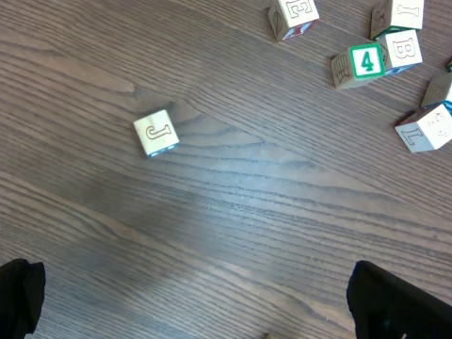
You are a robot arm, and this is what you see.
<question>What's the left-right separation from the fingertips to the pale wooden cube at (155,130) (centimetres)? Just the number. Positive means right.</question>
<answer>-2.4</answer>
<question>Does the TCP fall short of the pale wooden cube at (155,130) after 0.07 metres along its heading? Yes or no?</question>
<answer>yes</answer>
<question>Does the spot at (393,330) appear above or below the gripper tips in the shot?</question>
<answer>below</answer>
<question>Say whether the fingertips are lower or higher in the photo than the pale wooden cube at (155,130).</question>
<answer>lower</answer>
